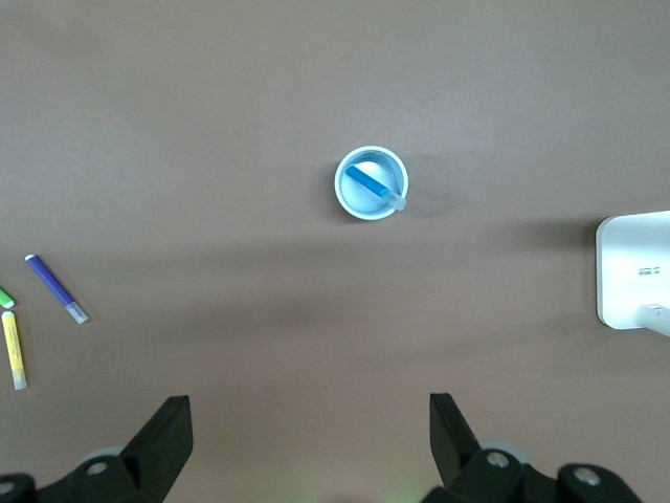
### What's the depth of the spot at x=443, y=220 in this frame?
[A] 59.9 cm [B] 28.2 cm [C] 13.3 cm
[A] 59.9 cm

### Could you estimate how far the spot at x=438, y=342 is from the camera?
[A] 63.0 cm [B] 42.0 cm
[A] 63.0 cm

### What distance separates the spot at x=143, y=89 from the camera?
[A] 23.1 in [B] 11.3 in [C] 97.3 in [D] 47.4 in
[A] 23.1 in

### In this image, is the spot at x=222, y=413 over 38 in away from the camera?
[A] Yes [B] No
[B] No

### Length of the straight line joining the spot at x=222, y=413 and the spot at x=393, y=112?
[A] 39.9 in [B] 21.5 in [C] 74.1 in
[B] 21.5 in

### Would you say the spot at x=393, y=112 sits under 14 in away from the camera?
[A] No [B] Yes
[A] No

